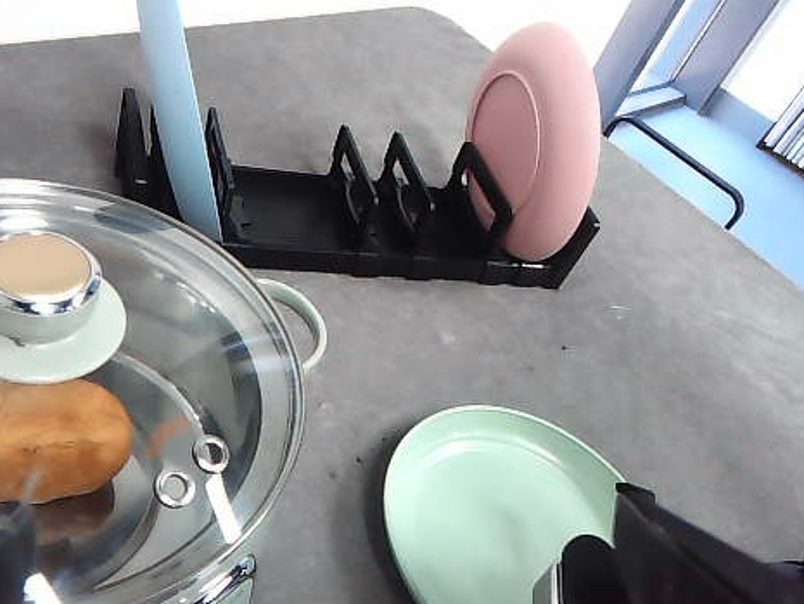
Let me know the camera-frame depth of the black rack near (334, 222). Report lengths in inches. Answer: ~27.8 in
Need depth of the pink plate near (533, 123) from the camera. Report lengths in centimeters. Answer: ~63.1 cm
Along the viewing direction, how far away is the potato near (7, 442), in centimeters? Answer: ~36.2 cm
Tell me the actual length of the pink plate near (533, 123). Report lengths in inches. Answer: ~6.9 in
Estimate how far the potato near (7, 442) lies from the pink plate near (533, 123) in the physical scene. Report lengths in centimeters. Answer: ~46.3 cm
